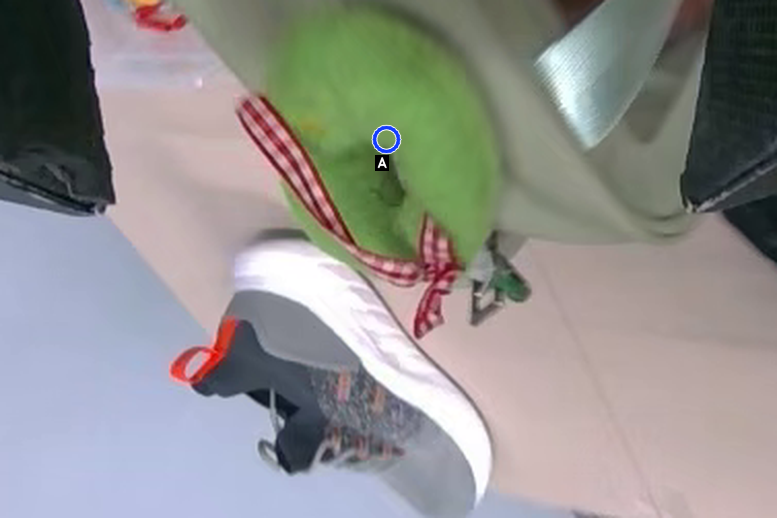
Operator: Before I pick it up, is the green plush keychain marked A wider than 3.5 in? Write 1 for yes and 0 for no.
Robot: 0
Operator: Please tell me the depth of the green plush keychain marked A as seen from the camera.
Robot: 6.8 in
